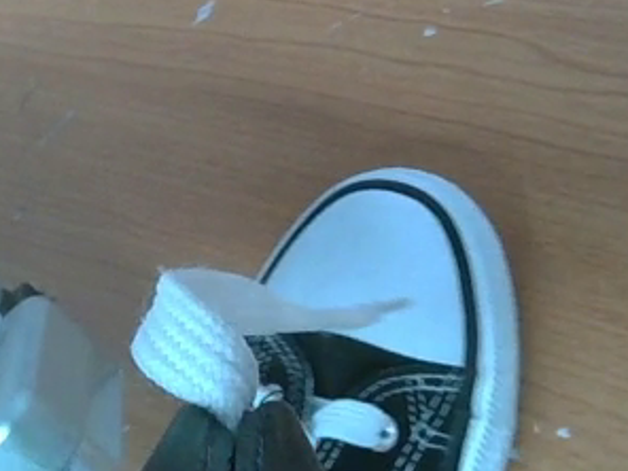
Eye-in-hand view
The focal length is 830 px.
> depth of pixel 315,35
32.0 centimetres.
> Quick one: depth of pixel 200,332?
9.5 centimetres.
> When you look at this picture and think about how far things are from the camera, which would you say is nearer, pixel 338,3 or pixel 544,295?
Pixel 544,295.
> Camera distance of pixel 264,172?
31.2 centimetres.
> What is the depth value of pixel 544,249?
26.5 centimetres.
